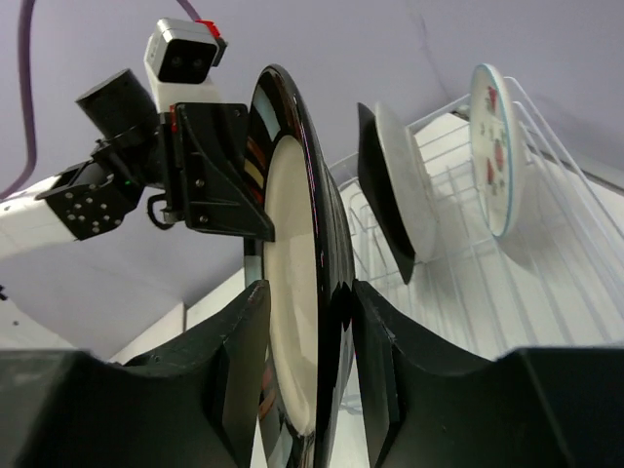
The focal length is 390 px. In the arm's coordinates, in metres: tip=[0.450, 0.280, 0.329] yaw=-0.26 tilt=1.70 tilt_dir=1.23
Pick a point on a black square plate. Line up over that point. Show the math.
Black square plate: at (384, 195)
Where the gripper would land: below the image
Error right in the image ≈ -0.003 m
Error up in the image ≈ 0.243 m
Image right, in the arm's axes = (cos(yaw), sin(yaw)) = (cos(-0.26), sin(-0.26)) = (0.966, -0.257)
Image up, in the arm's axes = (-sin(yaw), cos(yaw)) = (0.257, 0.966)
Move = error right × image right + error up × image up = -0.003 × (0.966, -0.257) + 0.243 × (0.257, 0.966) = (0.060, 0.236) m
Goal = tip + move = (0.450, 0.280) + (0.060, 0.236) = (0.510, 0.516) m
Length of the move = √(0.060² + 0.236²) = 0.244 m
Already lined up (within 0.02 m)? 0.244 ≥ 0.02, so no
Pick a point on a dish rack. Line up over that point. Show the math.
Dish rack: at (546, 263)
Where the gripper would land: below the image
Error right in the image ≈ 0.119 m
Error up in the image ≈ 0.217 m
Image right, in the arm's axes = (cos(yaw), sin(yaw)) = (cos(-0.26), sin(-0.26)) = (0.966, -0.257)
Image up, in the arm's axes = (-sin(yaw), cos(yaw)) = (0.257, 0.966)
Move = error right × image right + error up × image up = 0.119 × (0.966, -0.257) + 0.217 × (0.257, 0.966) = (0.171, 0.179) m
Goal = tip + move = (0.450, 0.280) + (0.171, 0.179) = (0.621, 0.459) m
Length of the move = √(0.171² + 0.179²) = 0.248 m
Already lined up (within 0.02 m)? 0.248 ≥ 0.02, so no
